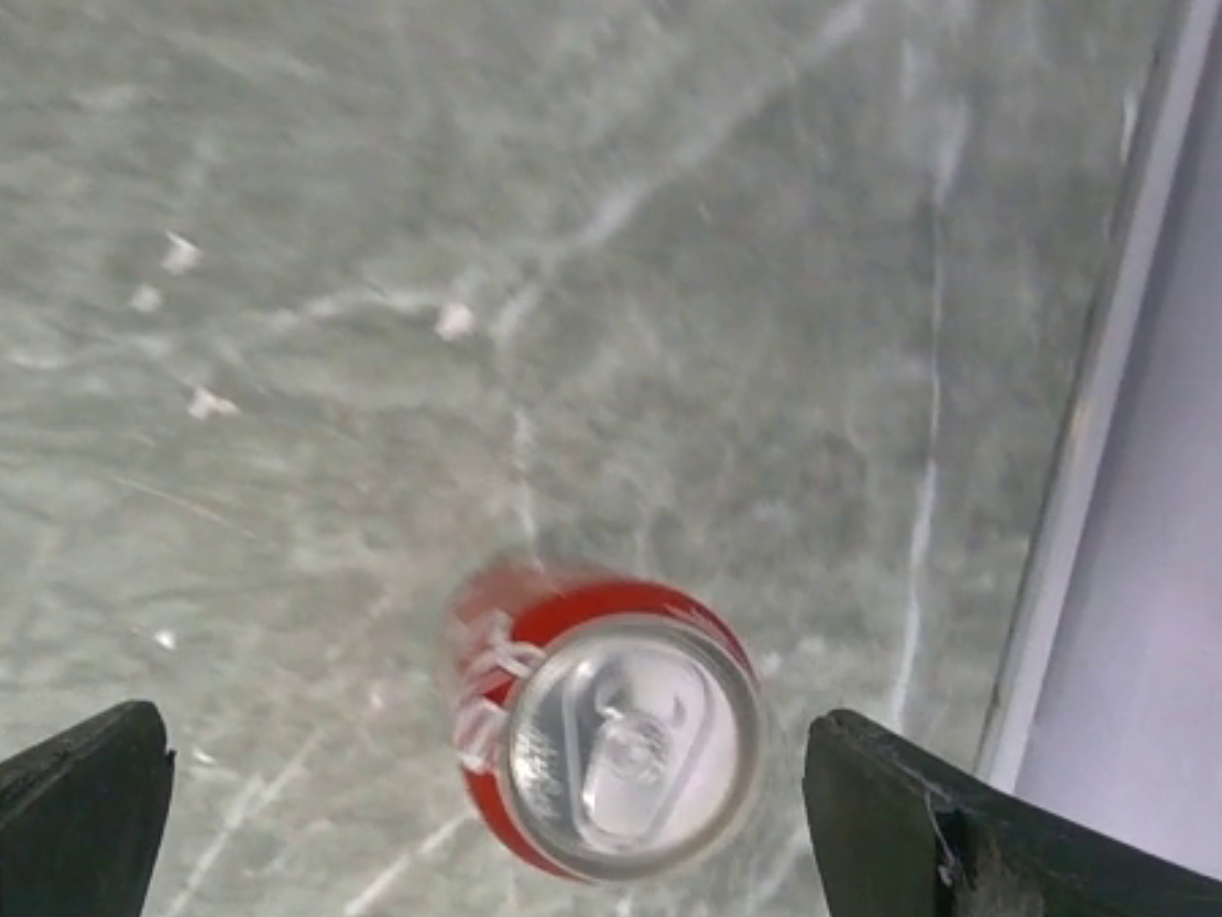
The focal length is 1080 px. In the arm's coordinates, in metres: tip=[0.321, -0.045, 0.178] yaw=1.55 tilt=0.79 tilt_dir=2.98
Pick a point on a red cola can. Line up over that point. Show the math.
Red cola can: pixel (601, 697)
Where the gripper would land: (436, 594)
Offset right in the image ≈ 0.025 m
Offset up in the image ≈ -0.009 m
Image right, in the arm's axes = (cos(yaw), sin(yaw)) = (cos(1.55), sin(1.55)) = (0.021, 1.000)
Image up, in the arm's axes = (-sin(yaw), cos(yaw)) = (-1.000, 0.021)
Move = offset right · image right + offset up · image up = 0.025 · (0.021, 1.000) + (-0.009) · (-1.000, 0.021) = (0.010, 0.025) m
New position = tip + move = (0.321, -0.045) + (0.010, 0.025) = (0.331, -0.020) m
Distance to move = √(0.010² + 0.025²) = 0.027 m
Already lined up (within 0.02 m)? 0.027 ≥ 0.02, so no
